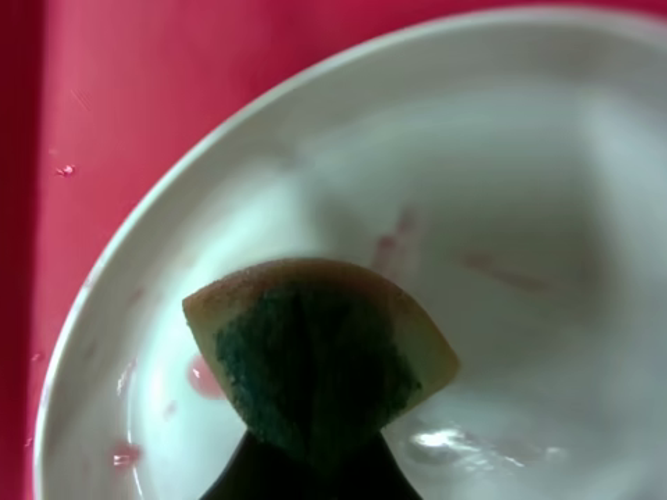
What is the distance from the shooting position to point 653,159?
107mm

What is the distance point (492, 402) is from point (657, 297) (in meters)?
0.049

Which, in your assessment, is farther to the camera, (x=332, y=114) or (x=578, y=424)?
(x=578, y=424)

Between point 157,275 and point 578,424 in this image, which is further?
point 578,424

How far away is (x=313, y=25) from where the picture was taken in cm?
9.1

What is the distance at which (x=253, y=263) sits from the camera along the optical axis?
0.334 feet

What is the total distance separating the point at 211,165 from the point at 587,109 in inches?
3.30

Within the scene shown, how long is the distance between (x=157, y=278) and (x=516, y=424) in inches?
3.89

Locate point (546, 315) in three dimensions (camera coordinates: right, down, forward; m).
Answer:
(0.053, 0.017, 0.114)

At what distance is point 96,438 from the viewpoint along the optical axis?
0.104 metres

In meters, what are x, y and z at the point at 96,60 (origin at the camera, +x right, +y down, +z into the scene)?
(-0.045, -0.036, 0.084)

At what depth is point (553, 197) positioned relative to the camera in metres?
0.107

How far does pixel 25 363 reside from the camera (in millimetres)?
96

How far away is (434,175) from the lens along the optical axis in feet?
0.337

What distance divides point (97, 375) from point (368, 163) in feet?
0.257

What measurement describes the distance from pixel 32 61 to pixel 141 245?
0.129 feet

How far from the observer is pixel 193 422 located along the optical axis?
0.109 metres

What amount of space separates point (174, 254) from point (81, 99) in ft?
0.117

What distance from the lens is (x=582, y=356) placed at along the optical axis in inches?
4.65

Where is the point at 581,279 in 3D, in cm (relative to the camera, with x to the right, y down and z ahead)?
(6.1, 0.7, 11.3)
